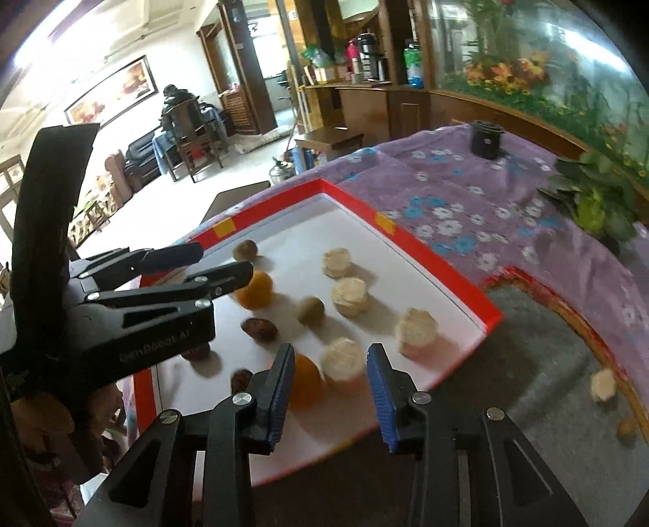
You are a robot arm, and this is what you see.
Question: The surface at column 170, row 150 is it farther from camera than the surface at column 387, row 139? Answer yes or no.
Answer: Yes

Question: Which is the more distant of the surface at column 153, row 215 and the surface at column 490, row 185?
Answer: The more distant is the surface at column 153, row 215.

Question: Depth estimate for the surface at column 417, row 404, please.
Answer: The depth is 7 centimetres.

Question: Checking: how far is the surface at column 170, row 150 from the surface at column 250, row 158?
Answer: Estimated: 123 centimetres.

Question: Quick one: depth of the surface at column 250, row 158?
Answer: Roughly 249 centimetres.

